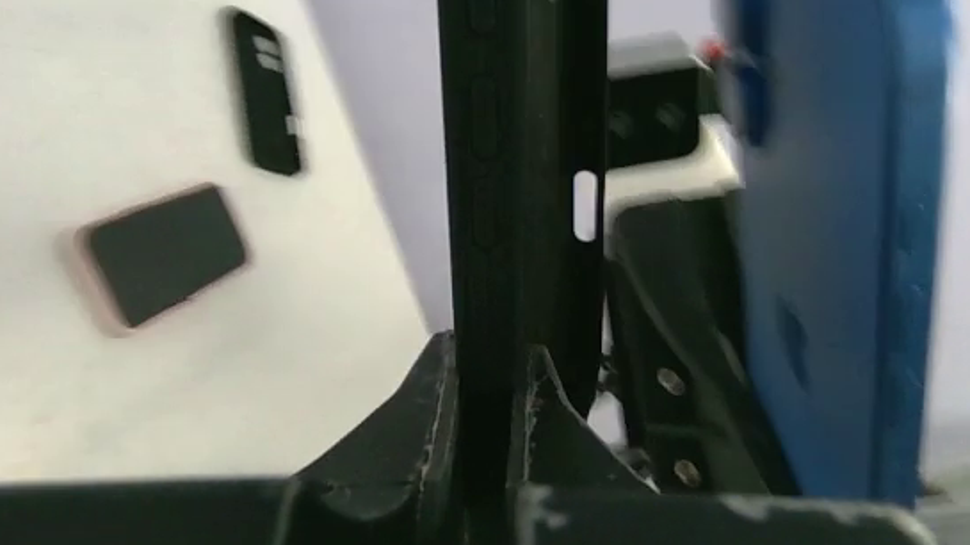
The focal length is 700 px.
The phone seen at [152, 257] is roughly seventy millimetres across.
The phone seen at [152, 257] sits four hundred sixty-three millimetres from the camera.
